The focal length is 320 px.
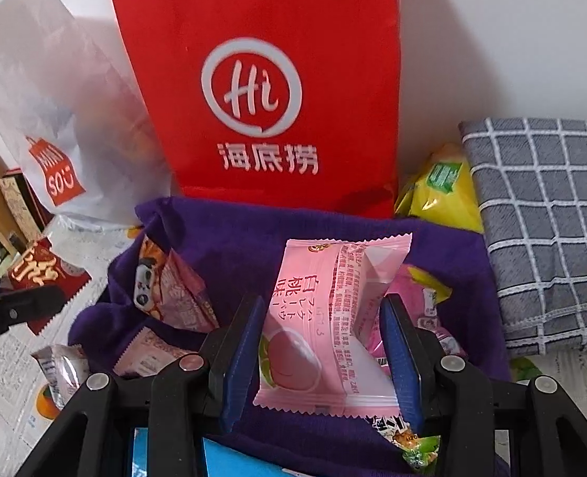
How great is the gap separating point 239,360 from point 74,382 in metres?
0.216

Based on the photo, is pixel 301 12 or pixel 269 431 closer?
pixel 301 12

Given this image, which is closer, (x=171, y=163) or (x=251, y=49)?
(x=251, y=49)

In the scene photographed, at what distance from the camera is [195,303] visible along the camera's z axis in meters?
0.251

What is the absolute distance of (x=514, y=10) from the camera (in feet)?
0.667

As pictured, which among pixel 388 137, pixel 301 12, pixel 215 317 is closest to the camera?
pixel 301 12

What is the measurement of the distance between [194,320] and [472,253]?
0.776 ft

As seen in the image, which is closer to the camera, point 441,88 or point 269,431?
point 269,431

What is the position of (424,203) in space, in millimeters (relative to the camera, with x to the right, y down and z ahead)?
(121, -32, 283)

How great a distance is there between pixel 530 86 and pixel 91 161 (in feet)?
1.575

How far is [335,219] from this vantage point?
29.0 cm

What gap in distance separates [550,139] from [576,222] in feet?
0.296

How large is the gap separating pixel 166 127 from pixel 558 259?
1.225 feet

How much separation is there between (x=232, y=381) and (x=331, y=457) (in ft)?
0.511

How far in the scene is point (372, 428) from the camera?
0.188m

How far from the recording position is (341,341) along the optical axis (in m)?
0.094

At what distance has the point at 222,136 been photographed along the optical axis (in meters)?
0.270

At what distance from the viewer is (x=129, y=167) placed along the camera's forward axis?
1.040 feet

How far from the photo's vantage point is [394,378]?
0.086 metres

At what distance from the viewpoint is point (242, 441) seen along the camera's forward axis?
0.173 metres

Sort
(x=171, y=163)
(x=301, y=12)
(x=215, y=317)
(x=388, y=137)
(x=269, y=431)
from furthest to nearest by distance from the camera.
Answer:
(x=171, y=163) → (x=215, y=317) → (x=388, y=137) → (x=269, y=431) → (x=301, y=12)

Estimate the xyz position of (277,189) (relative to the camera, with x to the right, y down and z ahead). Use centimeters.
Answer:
(-1.5, -4.6, 29.8)

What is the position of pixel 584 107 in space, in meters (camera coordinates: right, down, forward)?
(0.338, -0.150, 0.238)
